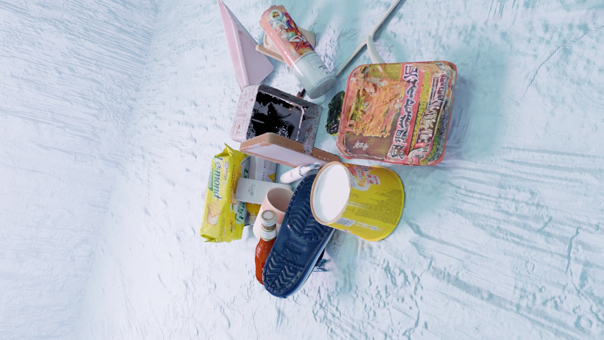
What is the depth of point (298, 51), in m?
0.925
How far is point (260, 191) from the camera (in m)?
1.005
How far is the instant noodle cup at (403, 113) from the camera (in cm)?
70.1
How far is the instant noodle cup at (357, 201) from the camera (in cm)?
74.8
